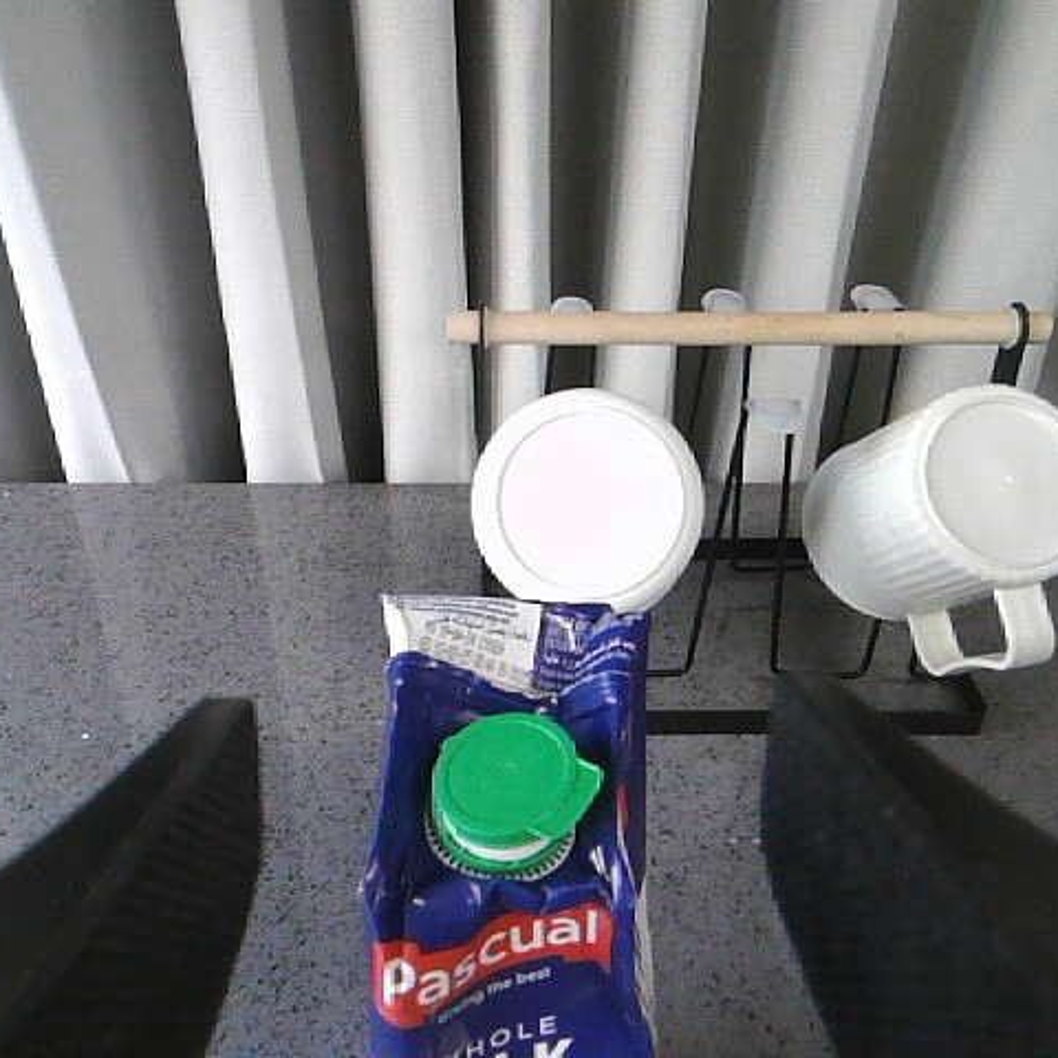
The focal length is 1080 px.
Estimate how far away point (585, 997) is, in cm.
22.9
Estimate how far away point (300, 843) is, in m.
0.438
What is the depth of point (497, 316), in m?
0.442
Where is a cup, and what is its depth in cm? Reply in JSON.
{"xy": [968, 501], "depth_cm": 39.2}
